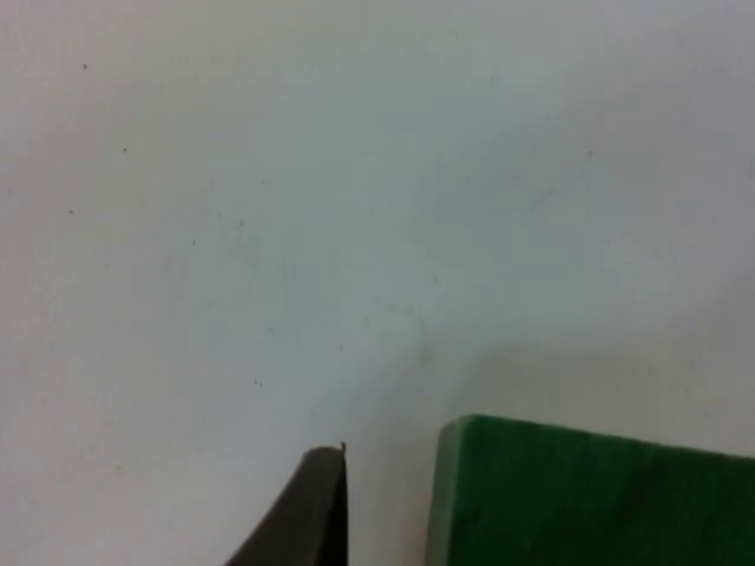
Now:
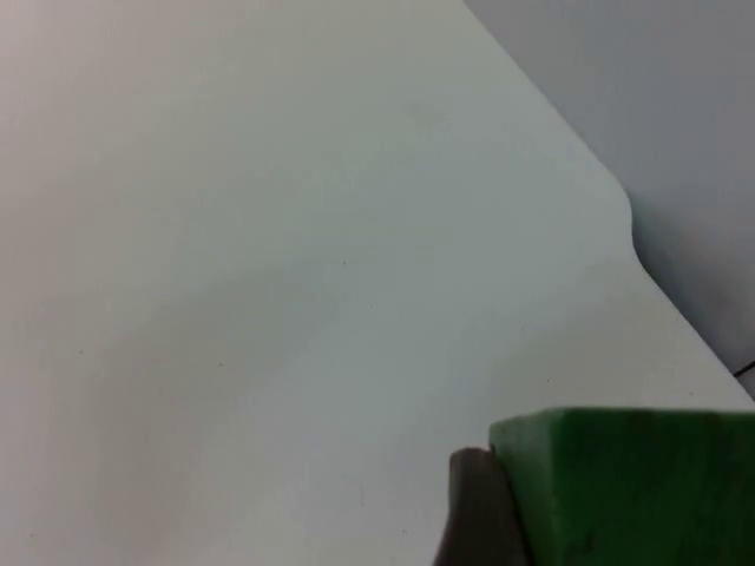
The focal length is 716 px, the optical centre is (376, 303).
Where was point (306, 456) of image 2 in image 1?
[282, 261]
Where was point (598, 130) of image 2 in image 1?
out of view
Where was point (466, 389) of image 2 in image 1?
[651, 87]
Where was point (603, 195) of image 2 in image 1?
out of view
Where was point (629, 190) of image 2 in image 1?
out of view
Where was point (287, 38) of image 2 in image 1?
out of view
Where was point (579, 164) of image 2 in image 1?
out of view
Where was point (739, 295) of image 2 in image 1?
out of view
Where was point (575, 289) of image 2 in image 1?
out of view
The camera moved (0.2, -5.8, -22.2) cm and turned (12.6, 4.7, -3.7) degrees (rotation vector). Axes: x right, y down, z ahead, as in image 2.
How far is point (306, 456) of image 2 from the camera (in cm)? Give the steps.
Same point in image 1: (282, 261)
Lens distortion: small
Without the rotation = (282, 261) rotated by (-12.6, -4.7, 3.7) degrees = (218, 412)
Shift in x = 218 - 306 = -88 px
Pixels from centre = 218 - 376 = -158 px
Depth = (focal length · move right - pixels from centre · move ahead) / shift = (716 · 0.2 - (-158) · (-22.2)) / (-88) = (143.2 - 3507.6) / (-88) = -3364.4 / (-88) = 38.2 cm
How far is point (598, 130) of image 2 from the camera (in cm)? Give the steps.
Same point in image 1: out of view, so can't triangulate
Depth ≈ 47.8 cm
